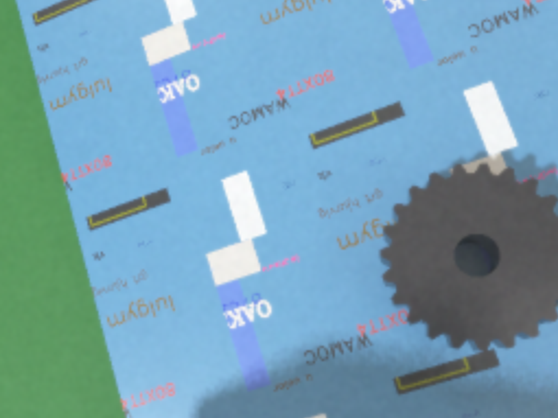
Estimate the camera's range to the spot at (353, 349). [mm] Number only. 154
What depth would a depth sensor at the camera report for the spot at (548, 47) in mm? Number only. 158
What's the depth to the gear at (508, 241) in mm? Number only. 139
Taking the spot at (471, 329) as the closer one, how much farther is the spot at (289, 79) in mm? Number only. 28
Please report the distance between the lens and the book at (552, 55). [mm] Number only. 158
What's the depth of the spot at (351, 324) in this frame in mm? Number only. 155
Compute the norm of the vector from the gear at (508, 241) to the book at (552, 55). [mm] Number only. 44
